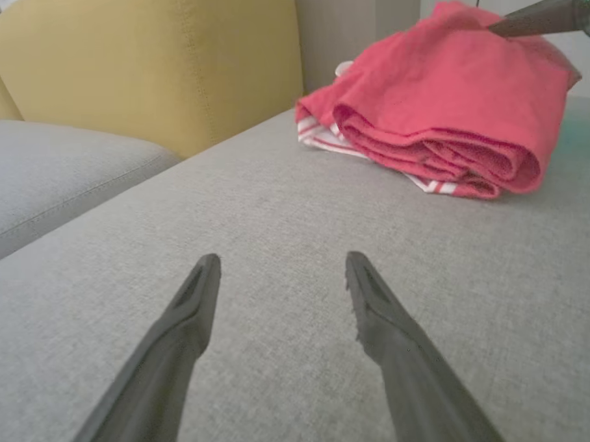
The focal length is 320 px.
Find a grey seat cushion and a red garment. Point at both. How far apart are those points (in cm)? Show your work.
Grey seat cushion: pixel (542, 280), depth ~ 15.0 cm
Red garment: pixel (444, 103), depth ~ 22.2 cm
Offset across the image ~ 11.6 cm
Depth offset = 22.2 - 15.0 = 7.2 cm
Distance = sqrt(offset across the image**2 + depth offset**2) = sqrt(11.6**2 + 7.2**2) = 13.7 cm
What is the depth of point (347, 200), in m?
0.218
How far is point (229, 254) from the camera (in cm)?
18.6
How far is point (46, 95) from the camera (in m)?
0.900
